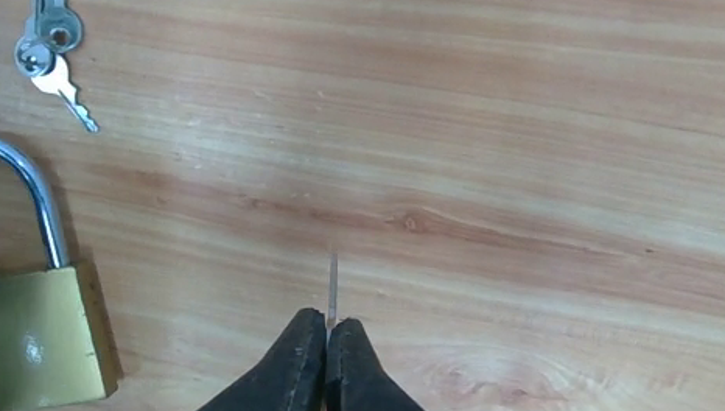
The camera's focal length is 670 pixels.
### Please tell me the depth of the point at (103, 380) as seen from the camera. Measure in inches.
Looks like 9.3 inches.

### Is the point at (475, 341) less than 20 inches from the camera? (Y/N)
Y.

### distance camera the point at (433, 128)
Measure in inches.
The depth is 8.7 inches.

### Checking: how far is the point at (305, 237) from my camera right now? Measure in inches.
I'd estimate 9.1 inches.

